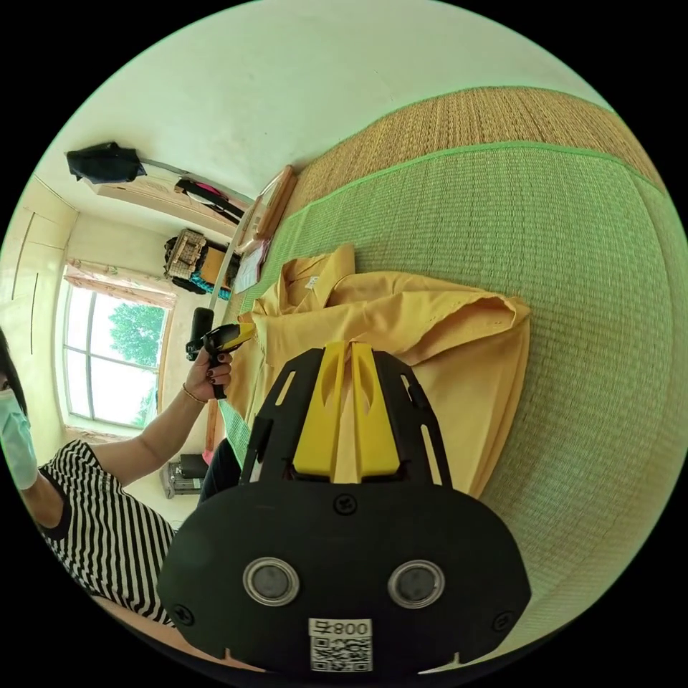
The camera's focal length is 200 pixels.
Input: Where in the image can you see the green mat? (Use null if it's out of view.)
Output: (501, 214)
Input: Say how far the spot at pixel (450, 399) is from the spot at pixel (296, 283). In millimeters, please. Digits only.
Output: 482
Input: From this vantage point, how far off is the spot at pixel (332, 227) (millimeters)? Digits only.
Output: 478
